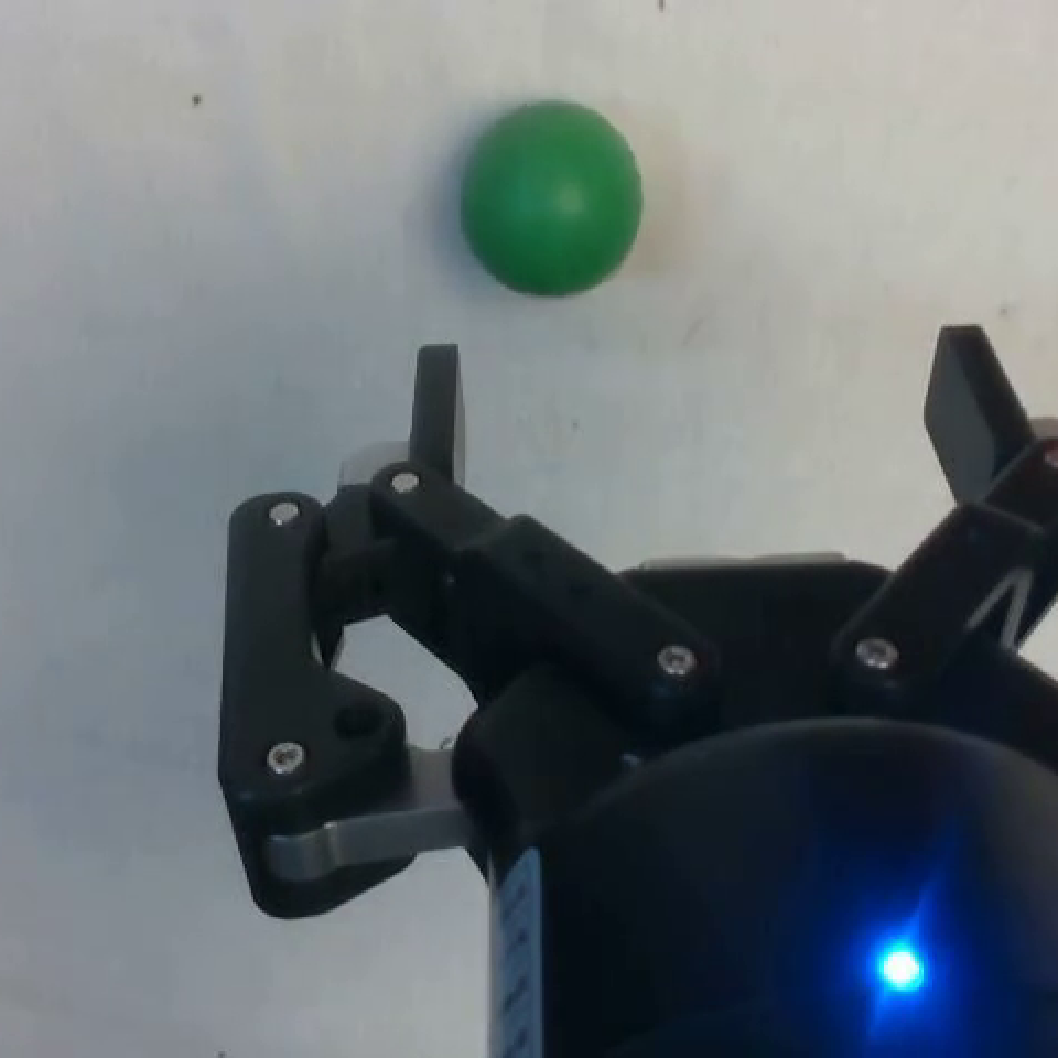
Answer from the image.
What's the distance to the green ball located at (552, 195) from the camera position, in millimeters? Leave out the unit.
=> 299
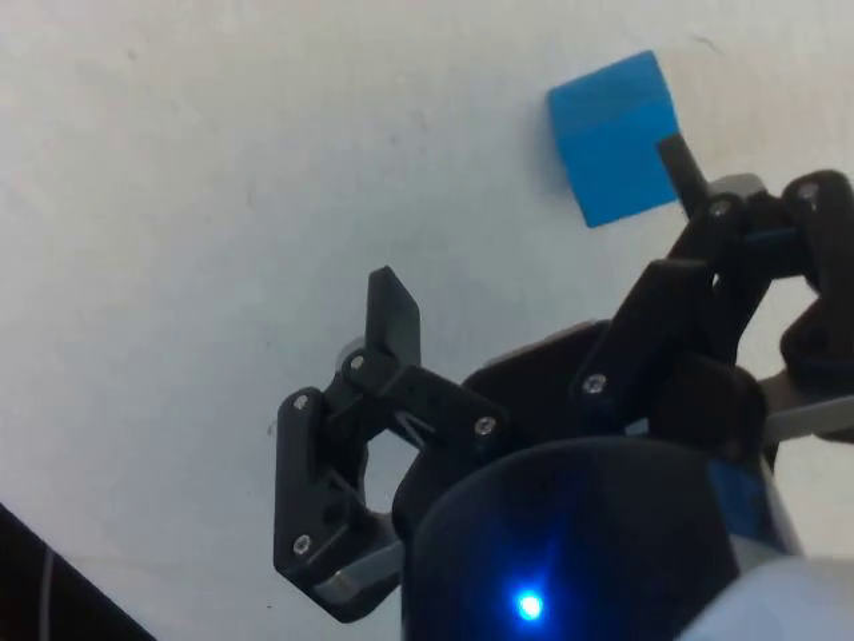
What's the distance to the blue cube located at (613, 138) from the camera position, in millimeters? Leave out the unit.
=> 338
